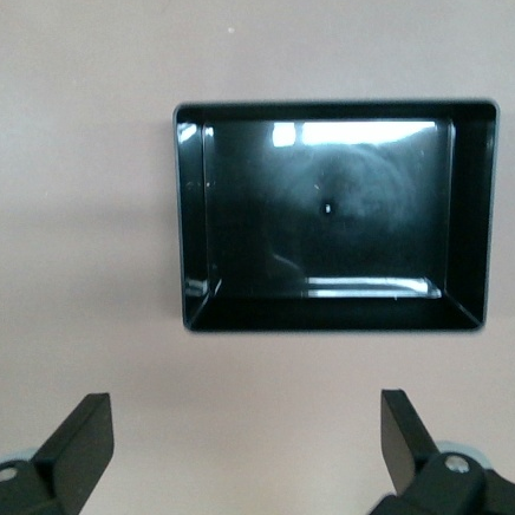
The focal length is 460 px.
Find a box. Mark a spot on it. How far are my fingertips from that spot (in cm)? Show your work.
Where the fingertips would meet: pixel (246, 399), depth ≈ 16.4 cm
Box: pixel (473, 219), depth ≈ 50.1 cm
Forward = object depth − fingertip depth = 50.1 − 16.4 = 33.7 cm
Right of the fingertips ≈ 22.7 cm
Down from the fingertips ≈ -7.5 cm
Total distance = √(forward² + right² + down²) = √(33.7² + 22.7² + (-7.5)²) = 41.3 cm
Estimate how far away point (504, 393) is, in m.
0.594
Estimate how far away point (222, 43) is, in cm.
53.4
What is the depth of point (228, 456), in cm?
62.7
